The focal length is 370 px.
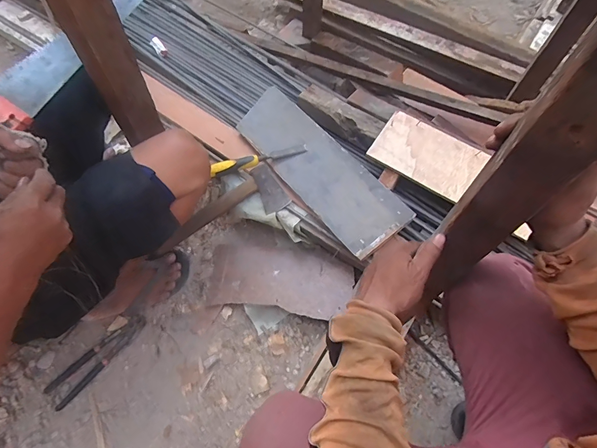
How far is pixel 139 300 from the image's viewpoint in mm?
821

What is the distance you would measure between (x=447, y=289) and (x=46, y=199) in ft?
1.76

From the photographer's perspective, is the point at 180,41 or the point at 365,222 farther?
the point at 180,41

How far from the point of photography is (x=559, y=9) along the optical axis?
4.210 feet

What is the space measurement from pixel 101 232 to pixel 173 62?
25.95 inches

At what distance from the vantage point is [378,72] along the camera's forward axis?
976 millimetres

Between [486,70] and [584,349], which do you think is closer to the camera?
[584,349]

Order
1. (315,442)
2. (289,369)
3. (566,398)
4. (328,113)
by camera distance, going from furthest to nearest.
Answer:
(328,113) > (289,369) > (566,398) > (315,442)

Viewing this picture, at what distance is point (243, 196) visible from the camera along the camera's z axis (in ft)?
2.76

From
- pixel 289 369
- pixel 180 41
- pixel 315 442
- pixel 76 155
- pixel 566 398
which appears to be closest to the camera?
pixel 315 442

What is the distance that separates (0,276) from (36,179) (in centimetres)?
12.1

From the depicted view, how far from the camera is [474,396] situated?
488 mm

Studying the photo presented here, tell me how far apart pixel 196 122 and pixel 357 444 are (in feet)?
2.75

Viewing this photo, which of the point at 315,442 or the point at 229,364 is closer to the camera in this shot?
the point at 315,442

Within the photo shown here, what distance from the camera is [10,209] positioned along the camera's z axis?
41.9cm

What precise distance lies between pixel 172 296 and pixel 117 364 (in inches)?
6.82

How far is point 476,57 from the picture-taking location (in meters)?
0.99

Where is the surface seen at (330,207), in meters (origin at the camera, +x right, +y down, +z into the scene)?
(0.069, -0.036, 0.793)

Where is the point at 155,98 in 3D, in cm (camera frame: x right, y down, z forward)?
(-38.8, -34.0, 100.1)

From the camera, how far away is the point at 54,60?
2.096ft

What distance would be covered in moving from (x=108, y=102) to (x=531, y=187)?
0.70 m

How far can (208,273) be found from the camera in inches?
34.36

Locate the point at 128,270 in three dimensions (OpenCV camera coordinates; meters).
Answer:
(-0.382, 0.104, 0.827)
